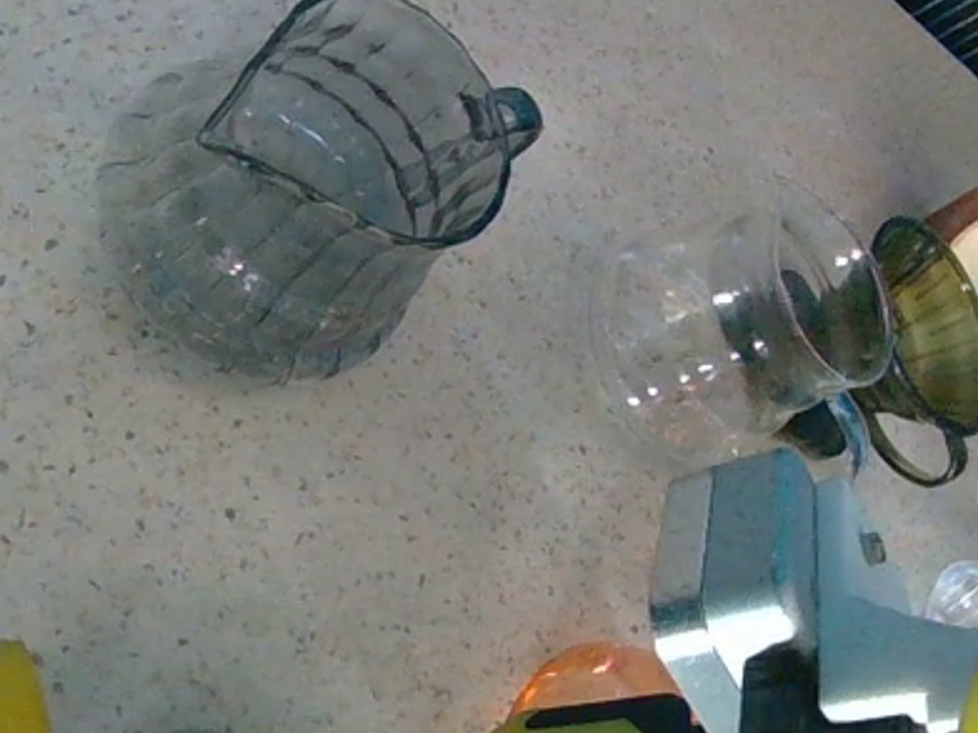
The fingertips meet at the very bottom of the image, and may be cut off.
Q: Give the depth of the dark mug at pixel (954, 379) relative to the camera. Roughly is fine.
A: 477 mm
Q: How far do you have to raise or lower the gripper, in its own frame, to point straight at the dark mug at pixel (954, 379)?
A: 161 mm down
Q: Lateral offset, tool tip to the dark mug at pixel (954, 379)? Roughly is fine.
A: 223 mm to the right
